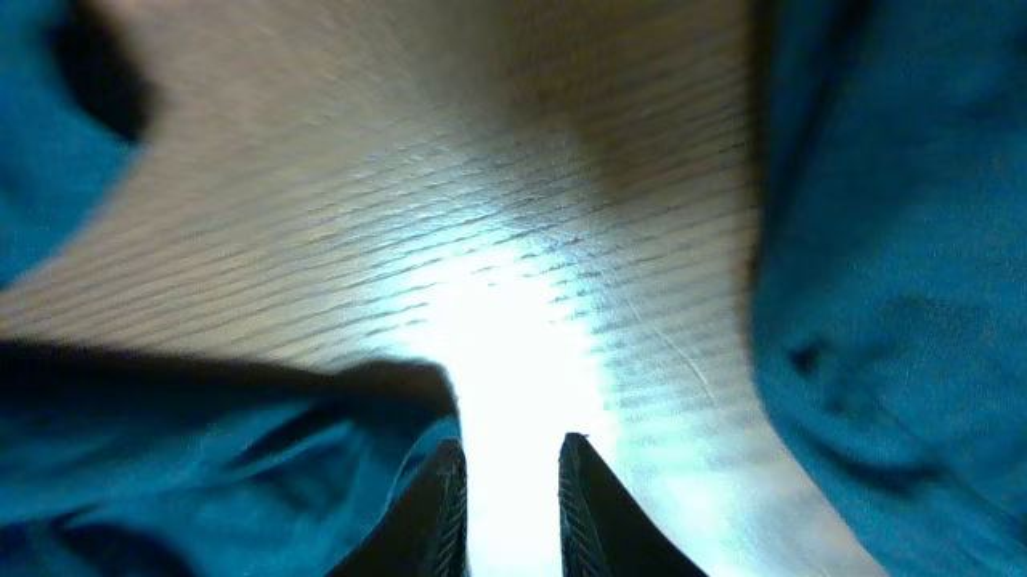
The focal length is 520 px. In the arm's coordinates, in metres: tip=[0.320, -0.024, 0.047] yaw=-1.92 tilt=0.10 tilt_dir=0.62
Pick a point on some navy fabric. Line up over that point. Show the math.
Navy fabric: at (889, 306)
Spot straight below the gripper: (525, 336)
Gap right in the image ≈ 0.087 m
Gap up in the image ≈ 0.019 m
Image right, in the arm's axes = (cos(yaw), sin(yaw)) = (cos(-1.92), sin(-1.92)) = (-0.342, -0.940)
Image up, in the arm's axes = (-sin(yaw), cos(yaw)) = (0.940, -0.342)
Move = gap right × image right + gap up × image up = 0.087 × (-0.342, -0.940) + 0.019 × (0.940, -0.342) = (-0.012, -0.088) m
Target = tip + move = (0.320, -0.024) + (-0.012, -0.088) = (0.308, -0.112) m
Length of the move = √((-0.012)² + (-0.088)²) = 0.089 m
Lined up before the move (within 0.02 m)? 0.089 ≥ 0.02, so no
